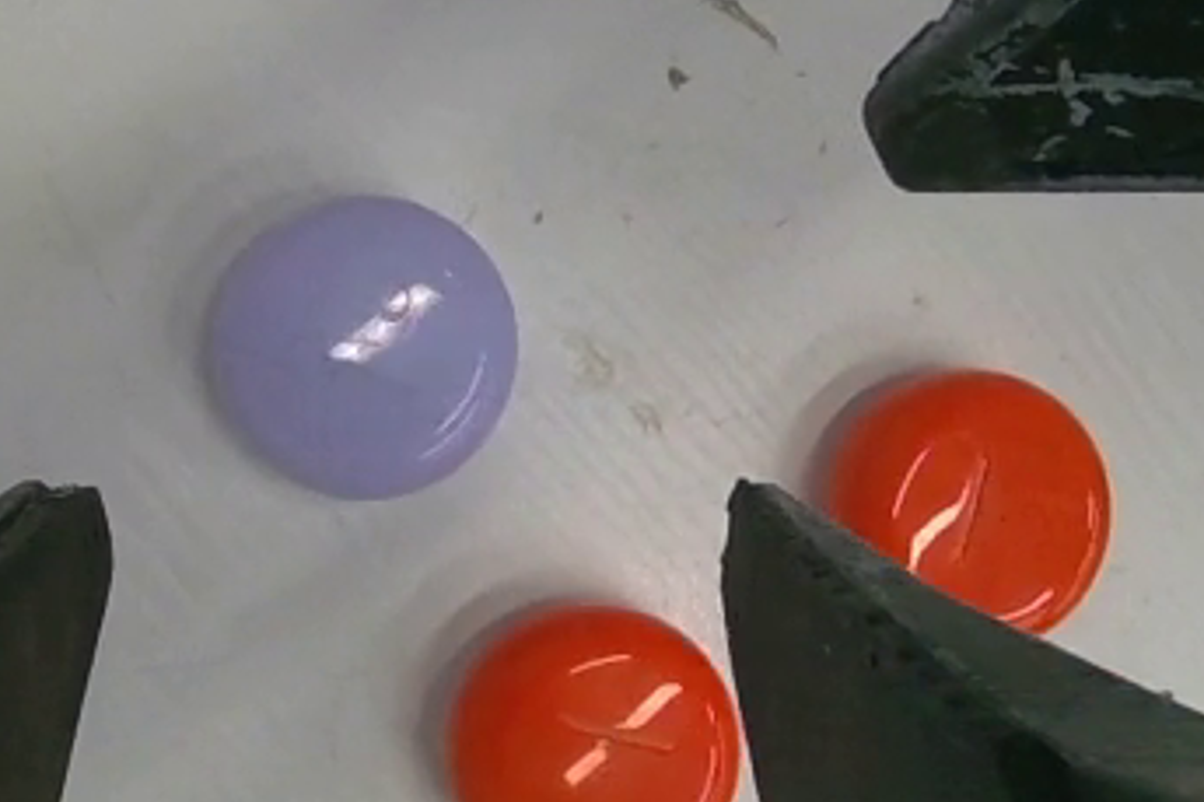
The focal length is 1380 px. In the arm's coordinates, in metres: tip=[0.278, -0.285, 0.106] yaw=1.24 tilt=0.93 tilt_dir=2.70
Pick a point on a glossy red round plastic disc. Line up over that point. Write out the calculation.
Glossy red round plastic disc: at (593, 726)
Spot straight below the gripper: (342, 475)
Gap right in the picture ≈ 0.040 m
Gap up in the picture ≈ -0.039 m
Picture right, in the arm's axes = (cos(yaw), sin(yaw)) = (cos(1.24), sin(1.24)) = (0.325, 0.946)
Picture up, in the arm's axes = (-sin(yaw), cos(yaw)) = (-0.946, 0.325)
Move = gap right × picture right + gap up × picture up = 0.040 × (0.325, 0.946) + (-0.039) × (-0.946, 0.325) = (0.050, 0.025) m
Goal = tip + move = (0.278, -0.285) + (0.050, 0.025) = (0.328, -0.260) m
Distance to move = √(0.050² + 0.025²) = 0.056 m
Already lined up (within 0.02 m)? 0.056 ≥ 0.02, so no
